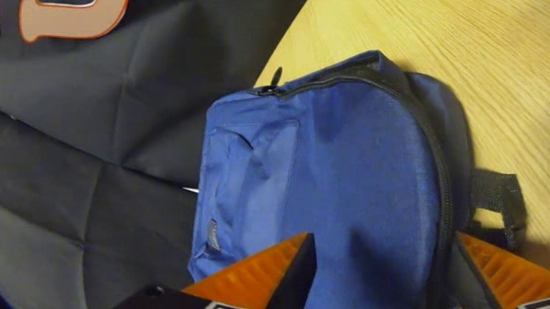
blue schoolbag position in the image: (334, 195)
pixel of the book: can't see any book
